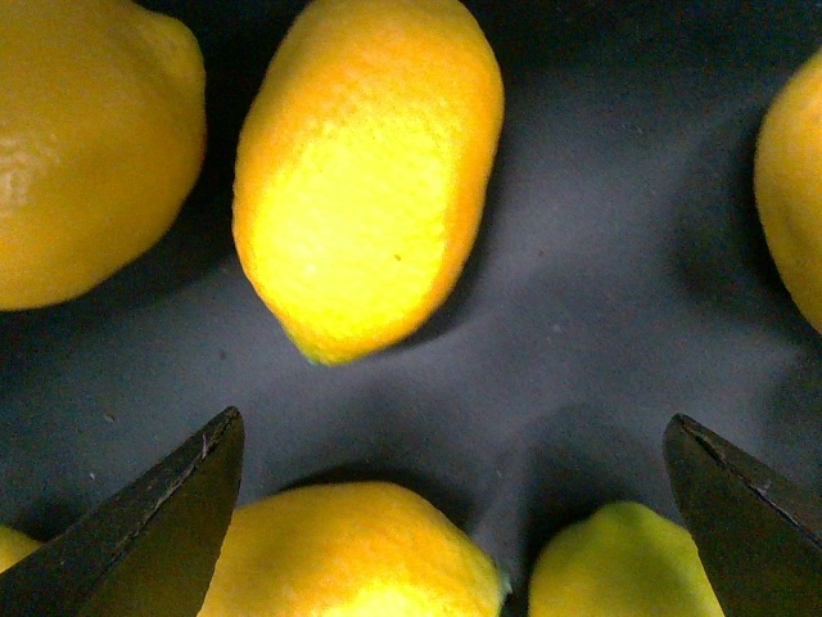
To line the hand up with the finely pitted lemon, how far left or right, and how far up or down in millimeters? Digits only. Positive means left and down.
(16, -44)
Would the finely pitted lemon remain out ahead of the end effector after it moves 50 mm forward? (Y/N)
N.
